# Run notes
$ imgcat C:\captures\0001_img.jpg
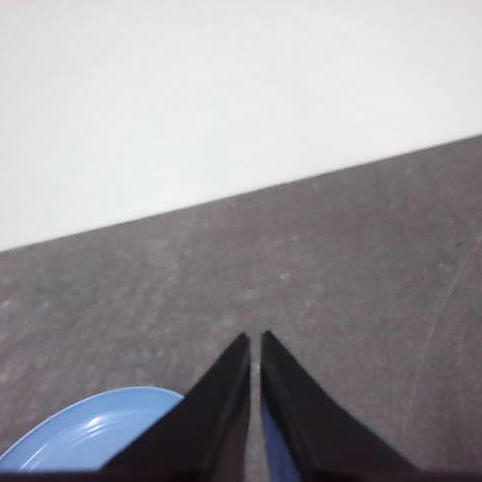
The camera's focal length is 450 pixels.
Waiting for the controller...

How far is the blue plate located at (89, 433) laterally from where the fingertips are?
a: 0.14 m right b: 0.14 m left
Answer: b: 0.14 m left
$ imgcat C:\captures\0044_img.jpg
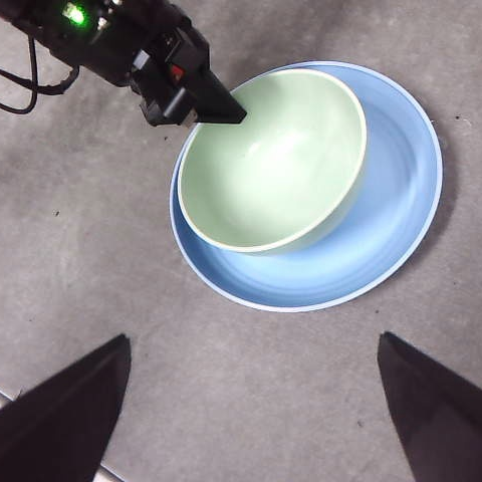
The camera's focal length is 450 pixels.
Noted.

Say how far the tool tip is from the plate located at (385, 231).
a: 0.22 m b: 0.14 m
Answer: a: 0.22 m
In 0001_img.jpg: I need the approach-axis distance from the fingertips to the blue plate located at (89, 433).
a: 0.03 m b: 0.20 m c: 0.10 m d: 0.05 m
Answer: b: 0.20 m
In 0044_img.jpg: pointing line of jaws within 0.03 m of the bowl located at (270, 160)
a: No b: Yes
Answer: b: Yes
